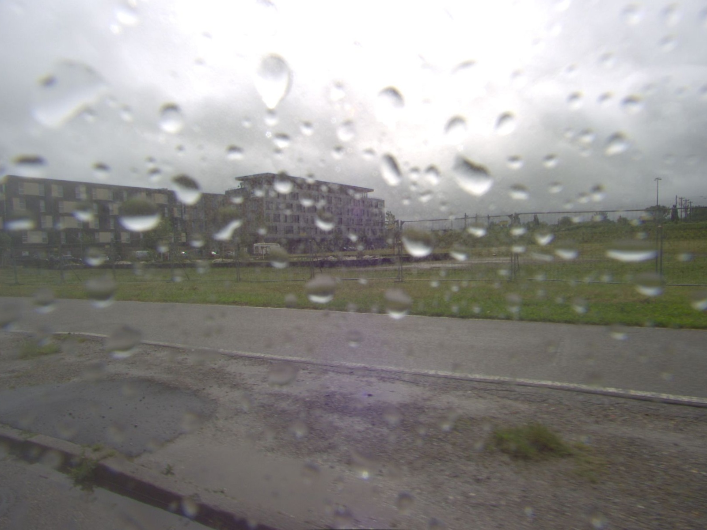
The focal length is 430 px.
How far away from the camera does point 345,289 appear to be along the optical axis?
12.4m

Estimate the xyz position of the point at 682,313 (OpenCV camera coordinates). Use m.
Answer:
(5.14, 0.74, 6.75)

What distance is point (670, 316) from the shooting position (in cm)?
675

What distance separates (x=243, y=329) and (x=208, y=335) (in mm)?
597

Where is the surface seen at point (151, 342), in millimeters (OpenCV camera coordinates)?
(-3230, 1198, 6932)

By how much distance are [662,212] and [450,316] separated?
6.89 m

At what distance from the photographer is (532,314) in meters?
7.28

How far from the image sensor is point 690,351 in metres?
4.98

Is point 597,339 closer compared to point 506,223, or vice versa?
point 597,339

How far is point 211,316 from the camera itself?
8739 millimetres

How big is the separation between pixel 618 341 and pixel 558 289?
4.97m

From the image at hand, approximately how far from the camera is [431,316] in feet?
25.7

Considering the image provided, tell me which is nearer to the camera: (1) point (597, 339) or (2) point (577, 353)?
(2) point (577, 353)

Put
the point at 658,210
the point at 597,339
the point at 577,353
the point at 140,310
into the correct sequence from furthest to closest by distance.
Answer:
the point at 658,210, the point at 140,310, the point at 597,339, the point at 577,353

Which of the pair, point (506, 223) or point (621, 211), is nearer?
point (621, 211)

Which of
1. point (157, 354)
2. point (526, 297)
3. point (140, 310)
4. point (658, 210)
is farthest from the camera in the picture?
point (658, 210)

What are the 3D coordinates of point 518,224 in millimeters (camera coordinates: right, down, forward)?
(4777, -1131, 12608)

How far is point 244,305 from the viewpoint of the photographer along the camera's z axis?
10024 millimetres

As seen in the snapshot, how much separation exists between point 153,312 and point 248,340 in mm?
4045

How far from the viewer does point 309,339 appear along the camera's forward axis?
655 centimetres

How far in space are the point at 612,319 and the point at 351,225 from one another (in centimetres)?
935

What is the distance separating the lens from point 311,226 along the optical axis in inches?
612

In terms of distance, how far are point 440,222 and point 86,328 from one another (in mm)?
9690
